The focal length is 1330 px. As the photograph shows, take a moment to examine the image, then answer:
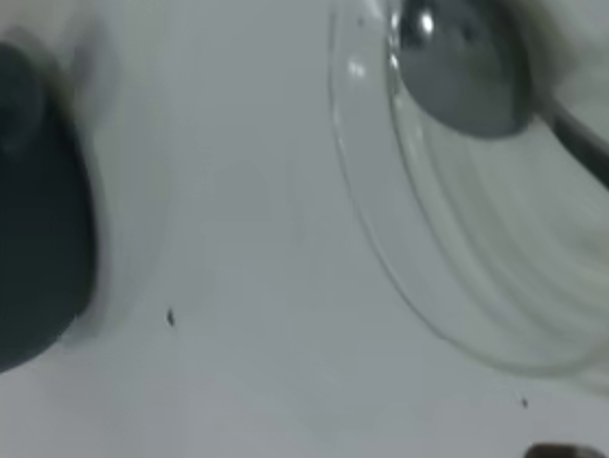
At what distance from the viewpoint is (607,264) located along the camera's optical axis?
0.659 ft

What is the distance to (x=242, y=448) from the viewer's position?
320mm

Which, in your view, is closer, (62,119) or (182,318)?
(182,318)

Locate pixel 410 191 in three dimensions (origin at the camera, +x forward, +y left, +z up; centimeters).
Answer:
(24.0, -1.9, 0.7)

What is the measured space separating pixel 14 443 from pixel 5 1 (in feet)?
0.532

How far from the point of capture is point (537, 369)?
0.220 m

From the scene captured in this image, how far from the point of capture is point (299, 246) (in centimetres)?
27.8

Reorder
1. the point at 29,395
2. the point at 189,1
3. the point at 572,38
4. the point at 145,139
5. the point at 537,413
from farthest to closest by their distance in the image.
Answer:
1. the point at 29,395
2. the point at 145,139
3. the point at 189,1
4. the point at 537,413
5. the point at 572,38

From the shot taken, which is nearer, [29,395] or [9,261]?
[9,261]

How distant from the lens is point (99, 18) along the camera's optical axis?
1.107ft

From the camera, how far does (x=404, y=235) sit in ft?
0.803

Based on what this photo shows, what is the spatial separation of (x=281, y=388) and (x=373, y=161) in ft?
0.234

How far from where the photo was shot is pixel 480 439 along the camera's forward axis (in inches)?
9.38

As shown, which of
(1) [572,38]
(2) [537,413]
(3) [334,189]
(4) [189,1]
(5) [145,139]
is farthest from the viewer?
(5) [145,139]

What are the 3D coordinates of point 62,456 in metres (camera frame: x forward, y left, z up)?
(0.430, 0.077, -0.072)

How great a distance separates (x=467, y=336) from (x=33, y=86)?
14.3 cm

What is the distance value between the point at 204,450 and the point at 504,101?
0.536 ft

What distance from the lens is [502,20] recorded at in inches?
7.96

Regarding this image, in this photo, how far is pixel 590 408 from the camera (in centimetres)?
21.1

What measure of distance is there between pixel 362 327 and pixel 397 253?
0.023 meters

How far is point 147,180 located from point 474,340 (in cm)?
12.5

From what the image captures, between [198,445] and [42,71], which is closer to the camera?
[198,445]

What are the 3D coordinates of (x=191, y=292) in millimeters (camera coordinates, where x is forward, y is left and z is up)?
(325, 27, -15)
